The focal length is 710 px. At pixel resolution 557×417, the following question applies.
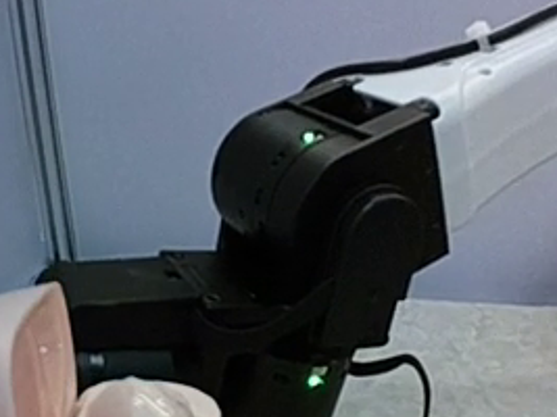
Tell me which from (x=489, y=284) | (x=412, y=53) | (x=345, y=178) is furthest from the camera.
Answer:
(x=489, y=284)

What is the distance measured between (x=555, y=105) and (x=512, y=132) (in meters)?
0.030

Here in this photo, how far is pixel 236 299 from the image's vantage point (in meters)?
0.242

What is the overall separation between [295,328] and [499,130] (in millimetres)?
113

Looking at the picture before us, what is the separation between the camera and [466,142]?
0.263 metres

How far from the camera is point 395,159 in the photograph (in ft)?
0.792

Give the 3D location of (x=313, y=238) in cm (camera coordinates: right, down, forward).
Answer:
(1.2, 1.0, 23.2)

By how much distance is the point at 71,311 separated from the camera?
21.5cm

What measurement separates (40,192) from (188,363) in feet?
2.300

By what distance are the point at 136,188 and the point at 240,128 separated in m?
0.628

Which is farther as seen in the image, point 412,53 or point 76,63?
point 76,63

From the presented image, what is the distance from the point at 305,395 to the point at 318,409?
12 millimetres

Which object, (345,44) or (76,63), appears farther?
(76,63)

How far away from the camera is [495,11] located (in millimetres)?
717

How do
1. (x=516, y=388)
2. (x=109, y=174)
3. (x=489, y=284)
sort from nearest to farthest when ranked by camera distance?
(x=516, y=388) → (x=489, y=284) → (x=109, y=174)

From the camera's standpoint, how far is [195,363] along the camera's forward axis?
0.785ft

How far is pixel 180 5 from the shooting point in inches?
30.72

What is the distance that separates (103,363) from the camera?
225 millimetres

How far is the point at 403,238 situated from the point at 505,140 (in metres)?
0.073

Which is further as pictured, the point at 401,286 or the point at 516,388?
the point at 516,388

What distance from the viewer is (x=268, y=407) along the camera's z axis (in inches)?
10.12

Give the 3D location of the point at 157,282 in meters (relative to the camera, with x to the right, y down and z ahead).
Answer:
(-0.042, 0.026, 0.245)

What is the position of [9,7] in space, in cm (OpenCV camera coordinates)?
(-31.7, -24.4, 78.4)
